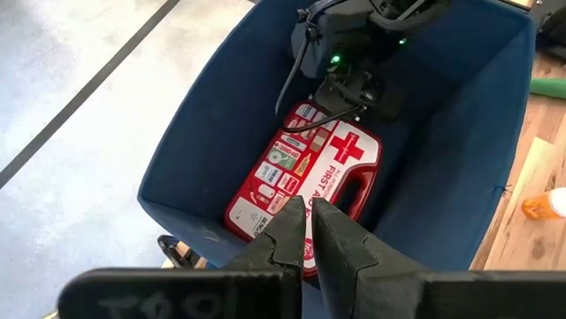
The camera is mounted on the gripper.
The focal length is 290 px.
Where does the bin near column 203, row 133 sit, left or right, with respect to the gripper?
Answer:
left
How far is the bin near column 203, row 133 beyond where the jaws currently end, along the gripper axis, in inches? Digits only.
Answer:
8.8
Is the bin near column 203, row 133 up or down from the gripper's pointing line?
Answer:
down
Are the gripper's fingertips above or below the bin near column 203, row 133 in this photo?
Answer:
below
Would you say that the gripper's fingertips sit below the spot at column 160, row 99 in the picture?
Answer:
yes
